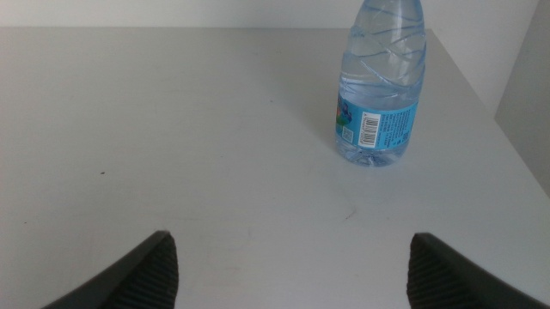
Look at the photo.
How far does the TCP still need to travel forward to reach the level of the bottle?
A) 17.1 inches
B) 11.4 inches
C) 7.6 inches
C
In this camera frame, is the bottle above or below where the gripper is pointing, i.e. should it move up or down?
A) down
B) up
B
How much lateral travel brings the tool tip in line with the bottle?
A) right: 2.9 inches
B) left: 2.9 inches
A
